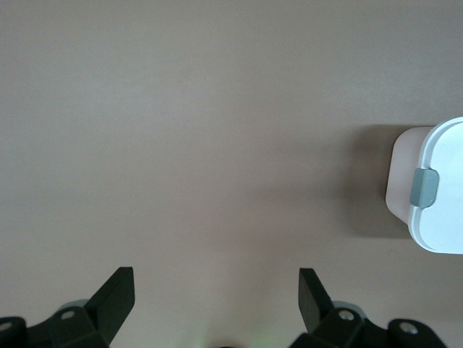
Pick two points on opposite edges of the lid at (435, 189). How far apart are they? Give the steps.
Real size ≈ 22.2 cm
Endpoints: (435, 127), (435, 251)
Apparent size = 251 − 127 = 124 px
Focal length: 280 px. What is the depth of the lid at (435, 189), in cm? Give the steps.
Distance = focal length × real size / apparent size = 280 × 22.2 / 124 = 50.1 cm
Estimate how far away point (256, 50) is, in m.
0.568
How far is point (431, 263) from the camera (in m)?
0.663
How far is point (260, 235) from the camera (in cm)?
64.7
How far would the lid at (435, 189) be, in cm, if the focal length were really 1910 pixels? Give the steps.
Distance = focal length × real size / apparent size = 1910 × 22.2 / 124 = 342.0 cm
